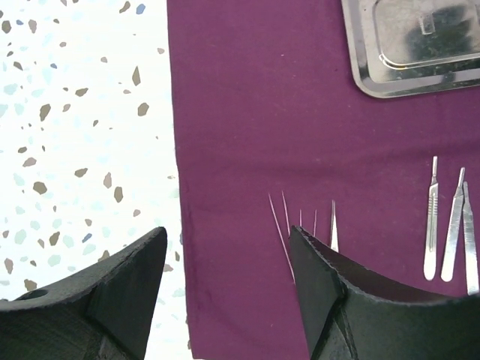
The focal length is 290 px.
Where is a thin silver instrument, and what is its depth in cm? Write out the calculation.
Pixel: (455, 215)
Edge pixels: (446, 281), (462, 167)
Size in pixels = sqrt((462 - 446)^2 + (281 - 167)^2) = 115 px
Actual size ≈ 12.6 cm
Distance from the camera = focal length * actual size / size in pixels = 290 * 12.6 / 115 = 31.8 cm
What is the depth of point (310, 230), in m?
0.335
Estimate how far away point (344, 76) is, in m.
0.341
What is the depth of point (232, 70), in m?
0.358
